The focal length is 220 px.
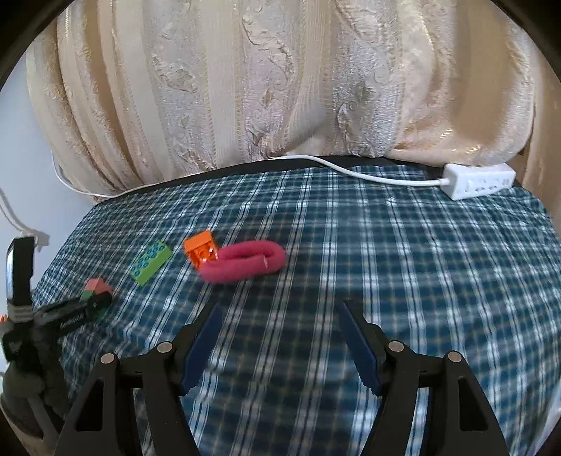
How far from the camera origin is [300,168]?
1.112ft

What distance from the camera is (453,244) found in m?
0.178

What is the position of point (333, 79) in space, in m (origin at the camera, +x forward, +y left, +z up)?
(0.200, -0.063, 0.204)

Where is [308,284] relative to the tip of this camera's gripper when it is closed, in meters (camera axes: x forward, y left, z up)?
(0.057, -0.022, 0.004)

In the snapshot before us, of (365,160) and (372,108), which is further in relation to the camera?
(365,160)

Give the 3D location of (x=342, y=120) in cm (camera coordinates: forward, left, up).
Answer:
(26.2, -8.5, 18.0)

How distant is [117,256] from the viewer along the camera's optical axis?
0.279m

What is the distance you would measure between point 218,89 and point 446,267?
402 mm

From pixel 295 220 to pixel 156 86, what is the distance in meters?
0.344

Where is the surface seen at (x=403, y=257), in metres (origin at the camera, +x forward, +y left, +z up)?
(0.183, -0.116, -0.011)

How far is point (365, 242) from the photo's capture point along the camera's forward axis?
0.207 meters

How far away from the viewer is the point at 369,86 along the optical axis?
0.189m

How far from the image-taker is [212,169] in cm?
41.5

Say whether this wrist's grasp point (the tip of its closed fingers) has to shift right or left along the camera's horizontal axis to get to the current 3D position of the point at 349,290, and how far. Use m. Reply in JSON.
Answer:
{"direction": "right", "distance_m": 0.056}

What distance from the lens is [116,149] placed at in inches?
14.01

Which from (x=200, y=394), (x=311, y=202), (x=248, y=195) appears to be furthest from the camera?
(x=248, y=195)

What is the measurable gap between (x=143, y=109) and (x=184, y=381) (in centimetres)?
45.2

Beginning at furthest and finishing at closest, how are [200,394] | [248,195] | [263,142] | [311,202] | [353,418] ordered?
[263,142]
[248,195]
[311,202]
[200,394]
[353,418]

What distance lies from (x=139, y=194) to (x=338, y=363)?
0.543 meters

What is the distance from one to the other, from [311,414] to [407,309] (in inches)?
4.24

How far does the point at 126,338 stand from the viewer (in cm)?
17.0

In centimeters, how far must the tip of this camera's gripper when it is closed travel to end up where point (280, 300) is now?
5.3

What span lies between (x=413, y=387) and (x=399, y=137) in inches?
12.52

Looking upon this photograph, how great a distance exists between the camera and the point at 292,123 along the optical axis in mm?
298

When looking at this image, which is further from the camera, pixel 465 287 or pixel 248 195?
pixel 248 195

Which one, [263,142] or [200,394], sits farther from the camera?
[263,142]

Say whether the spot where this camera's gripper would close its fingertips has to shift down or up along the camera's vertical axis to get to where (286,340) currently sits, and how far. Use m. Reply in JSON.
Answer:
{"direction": "down", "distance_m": 0.035}
